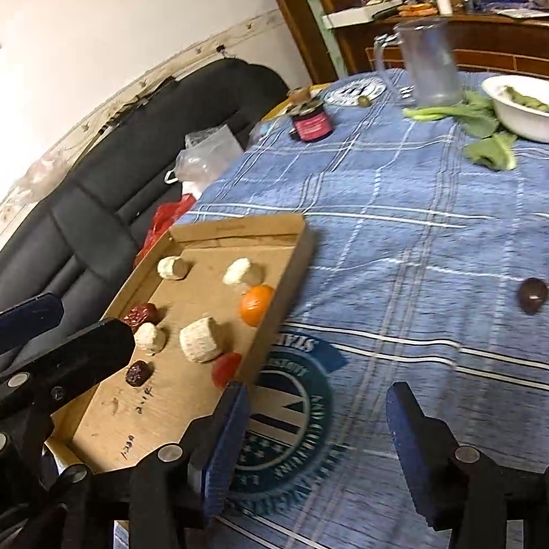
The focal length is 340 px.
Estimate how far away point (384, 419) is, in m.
0.208
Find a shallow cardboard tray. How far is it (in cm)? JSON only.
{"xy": [116, 423], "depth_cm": 26.9}
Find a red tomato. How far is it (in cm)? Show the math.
Location: (225, 366)
Endpoints: (215, 386), (232, 352)
Size in the image = √((232 - 215)² + (386 - 352)²) = 38 px
Actual size ≈ 2.9 cm
Depth = focal length × actual size / size in the image = 340 × 2.9 / 38 = 25.9 cm
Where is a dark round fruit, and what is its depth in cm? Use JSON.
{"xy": [534, 290], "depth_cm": 20.5}
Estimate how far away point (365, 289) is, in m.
0.275
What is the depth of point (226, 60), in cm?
108.0
